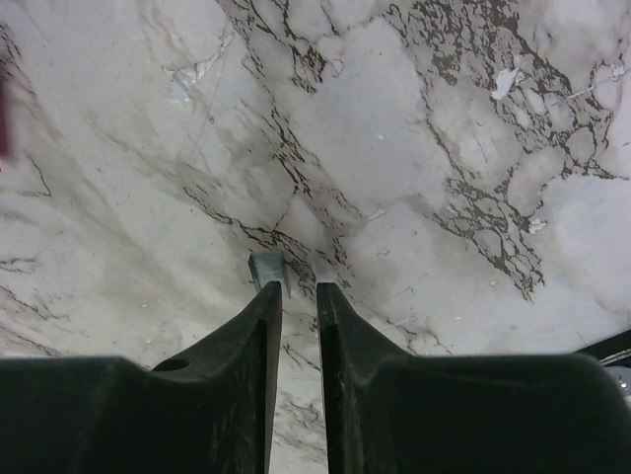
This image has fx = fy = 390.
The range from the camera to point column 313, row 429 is 221 mm.
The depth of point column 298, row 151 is 129 mm.
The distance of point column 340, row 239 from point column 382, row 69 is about 61 mm.
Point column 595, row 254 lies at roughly 148 mm from the camera.
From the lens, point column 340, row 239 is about 148 mm away.
